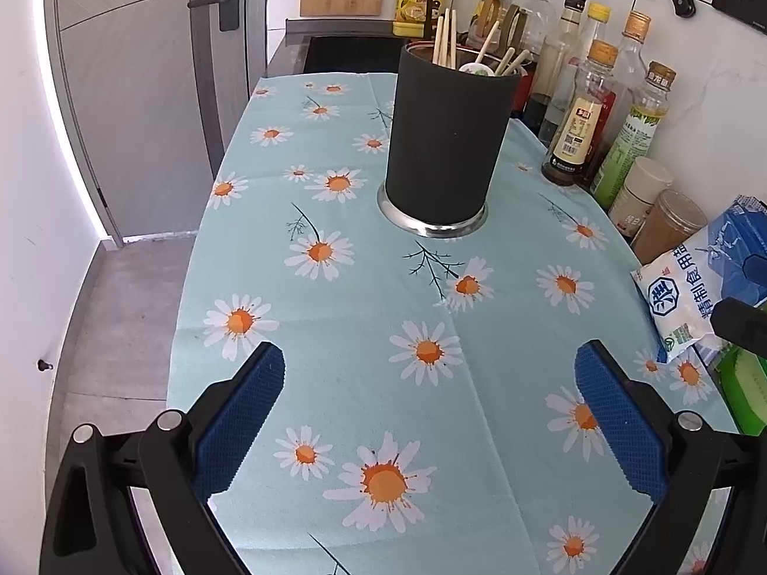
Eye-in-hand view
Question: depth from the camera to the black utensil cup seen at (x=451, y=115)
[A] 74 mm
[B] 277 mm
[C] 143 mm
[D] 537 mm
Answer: [B]

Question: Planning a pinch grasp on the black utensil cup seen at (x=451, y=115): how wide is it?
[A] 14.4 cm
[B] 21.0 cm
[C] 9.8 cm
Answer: [C]

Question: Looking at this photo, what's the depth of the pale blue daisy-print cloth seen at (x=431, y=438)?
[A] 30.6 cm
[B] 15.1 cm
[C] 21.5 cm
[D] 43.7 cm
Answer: [C]

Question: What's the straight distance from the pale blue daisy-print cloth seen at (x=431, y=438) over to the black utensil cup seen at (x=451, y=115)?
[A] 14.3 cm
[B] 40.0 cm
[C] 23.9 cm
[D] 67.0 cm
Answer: [C]

